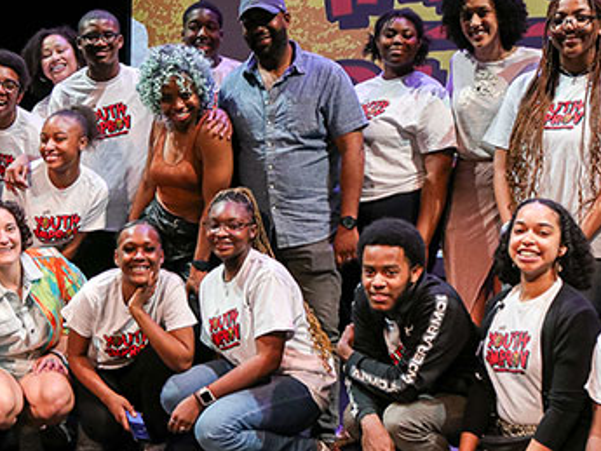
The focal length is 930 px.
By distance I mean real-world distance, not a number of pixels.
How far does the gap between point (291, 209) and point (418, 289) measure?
0.80m

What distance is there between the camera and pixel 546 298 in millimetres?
2743

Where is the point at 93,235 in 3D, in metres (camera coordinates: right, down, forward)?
(-0.89, 0.04, 3.98)

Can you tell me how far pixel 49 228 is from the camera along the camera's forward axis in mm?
3863

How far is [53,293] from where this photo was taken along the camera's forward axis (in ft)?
11.8

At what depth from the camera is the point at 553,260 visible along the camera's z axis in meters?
2.76

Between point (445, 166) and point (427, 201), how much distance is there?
156 millimetres

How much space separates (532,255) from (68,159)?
1.99 metres

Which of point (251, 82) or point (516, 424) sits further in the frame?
point (251, 82)

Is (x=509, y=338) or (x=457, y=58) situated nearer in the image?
(x=509, y=338)

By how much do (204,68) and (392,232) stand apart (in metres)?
1.09

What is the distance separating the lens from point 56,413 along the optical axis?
3.48m

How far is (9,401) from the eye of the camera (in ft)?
11.1

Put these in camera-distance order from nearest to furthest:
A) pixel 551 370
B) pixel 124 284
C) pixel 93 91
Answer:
pixel 551 370, pixel 124 284, pixel 93 91

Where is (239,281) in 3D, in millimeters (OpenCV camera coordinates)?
(-217, 198, 3305)

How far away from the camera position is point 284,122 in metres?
3.61

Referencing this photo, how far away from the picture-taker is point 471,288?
3.83m

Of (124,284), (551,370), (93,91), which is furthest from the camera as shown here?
(93,91)

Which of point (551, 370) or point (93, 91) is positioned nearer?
point (551, 370)

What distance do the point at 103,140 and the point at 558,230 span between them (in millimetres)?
2124

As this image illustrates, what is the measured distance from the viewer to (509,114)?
11.2ft

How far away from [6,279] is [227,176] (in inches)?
36.8

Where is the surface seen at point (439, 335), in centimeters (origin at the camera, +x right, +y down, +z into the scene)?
(44, 34, 295)
